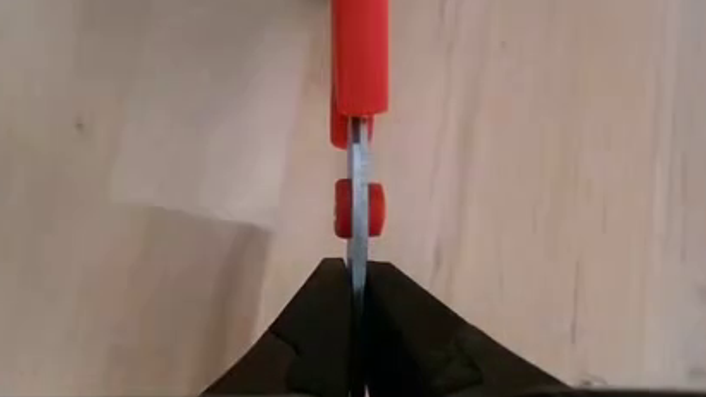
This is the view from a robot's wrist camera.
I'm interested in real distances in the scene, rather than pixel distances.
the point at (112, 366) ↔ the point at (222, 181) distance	51 mm.
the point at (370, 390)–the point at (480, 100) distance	80 mm.
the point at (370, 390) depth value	88 mm.
